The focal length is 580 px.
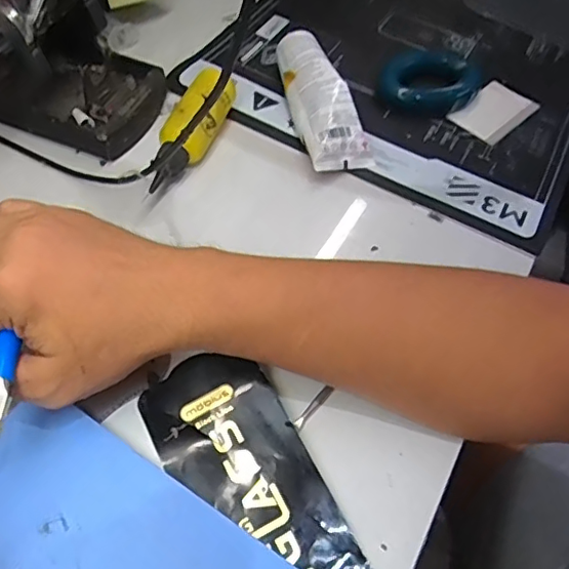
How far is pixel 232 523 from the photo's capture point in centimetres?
30.0

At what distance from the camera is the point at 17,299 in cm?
27.0

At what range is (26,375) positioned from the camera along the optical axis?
281mm

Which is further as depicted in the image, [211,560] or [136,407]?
[136,407]

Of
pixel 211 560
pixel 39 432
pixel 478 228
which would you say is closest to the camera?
pixel 211 560

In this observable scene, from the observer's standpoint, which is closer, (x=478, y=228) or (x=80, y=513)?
(x=80, y=513)

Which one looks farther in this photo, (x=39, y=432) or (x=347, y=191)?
(x=347, y=191)

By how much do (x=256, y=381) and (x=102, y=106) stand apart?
0.27 meters

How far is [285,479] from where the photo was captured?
12.60 inches

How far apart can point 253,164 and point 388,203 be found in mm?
111

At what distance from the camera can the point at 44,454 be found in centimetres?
31.1

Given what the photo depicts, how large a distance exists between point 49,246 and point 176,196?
0.17 meters

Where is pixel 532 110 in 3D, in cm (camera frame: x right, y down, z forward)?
(22.6, -15.9, 53.8)

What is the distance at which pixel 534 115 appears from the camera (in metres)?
0.54

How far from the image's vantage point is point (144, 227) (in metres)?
0.42

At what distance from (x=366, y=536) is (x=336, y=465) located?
4.0cm

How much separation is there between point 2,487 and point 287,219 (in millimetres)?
253

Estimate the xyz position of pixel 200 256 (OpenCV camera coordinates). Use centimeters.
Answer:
(-4.5, -1.5, 31.0)

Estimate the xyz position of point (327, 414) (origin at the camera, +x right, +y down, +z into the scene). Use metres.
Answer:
(0.025, 0.077, 0.347)

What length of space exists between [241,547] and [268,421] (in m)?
0.07

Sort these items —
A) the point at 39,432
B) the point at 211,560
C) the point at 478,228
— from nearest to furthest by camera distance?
the point at 211,560
the point at 39,432
the point at 478,228

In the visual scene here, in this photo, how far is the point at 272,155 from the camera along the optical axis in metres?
0.48

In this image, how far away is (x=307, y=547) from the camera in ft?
0.99
